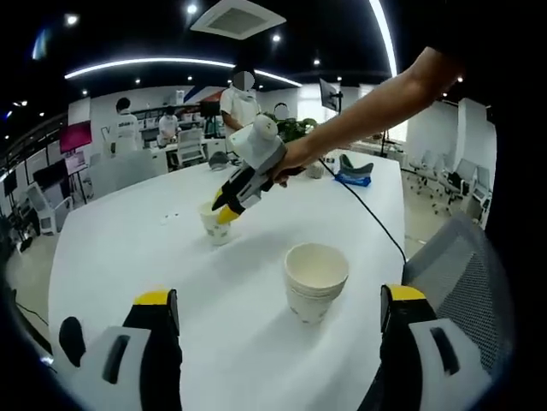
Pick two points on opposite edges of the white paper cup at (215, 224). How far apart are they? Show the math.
Actual size ≈ 9.9 cm
Endpoints: (206, 202), (224, 243)
Size in pixels = √((224 − 206)² + (243 − 202)²) = 45 px
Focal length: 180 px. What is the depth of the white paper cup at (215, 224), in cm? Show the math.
Distance from the camera = focal length × actual size / size in pixels = 180 × 9.9 / 45 = 39.6 cm
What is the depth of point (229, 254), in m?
0.360
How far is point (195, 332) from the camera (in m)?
0.193
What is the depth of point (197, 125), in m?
4.918
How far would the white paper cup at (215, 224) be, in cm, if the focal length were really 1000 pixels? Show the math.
Distance from the camera = focal length × actual size / size in pixels = 1000 × 9.9 / 45 = 220.0 cm
